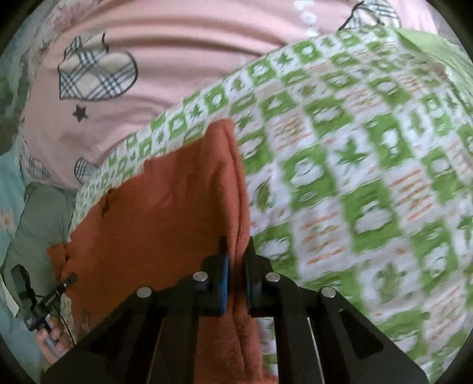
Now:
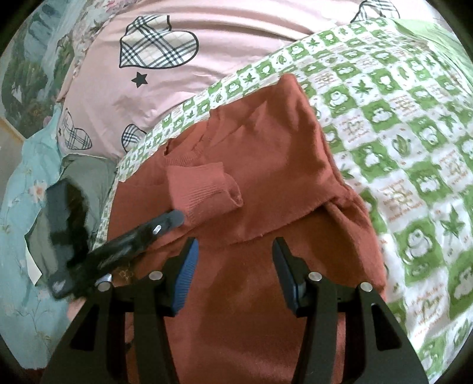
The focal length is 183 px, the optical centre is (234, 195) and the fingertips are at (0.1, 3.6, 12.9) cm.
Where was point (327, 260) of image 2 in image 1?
out of view
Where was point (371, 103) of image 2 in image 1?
[360, 189]
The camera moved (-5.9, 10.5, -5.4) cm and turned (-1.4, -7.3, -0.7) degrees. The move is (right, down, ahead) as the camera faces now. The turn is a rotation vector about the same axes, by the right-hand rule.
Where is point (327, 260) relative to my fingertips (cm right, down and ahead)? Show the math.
In image 1: out of view, so can't triangulate
Depth ≈ 12.2 cm
Right of the camera ≈ 7.2 cm
Down from the camera ≈ 5.1 cm
From the fingertips = (right, down, depth) - fingertips = (7.2, 5.1, 12.2) - (0.1, 3.6, 12.9) = (7.1, 1.5, -0.7) cm
Between the fingers? no
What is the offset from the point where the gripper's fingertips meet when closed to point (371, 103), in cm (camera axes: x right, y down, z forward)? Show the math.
In image 1: (360, 189)
Lens distortion: too large to triangulate
Depth ≈ 15.3 cm
Right of the camera ≈ 16.5 cm
Down from the camera ≈ -11.1 cm
From the fingertips = (right, down, depth) - fingertips = (16.5, -11.1, 15.3) - (0.1, 3.6, 12.9) = (16.4, -14.7, 2.4) cm
Between the fingers? no
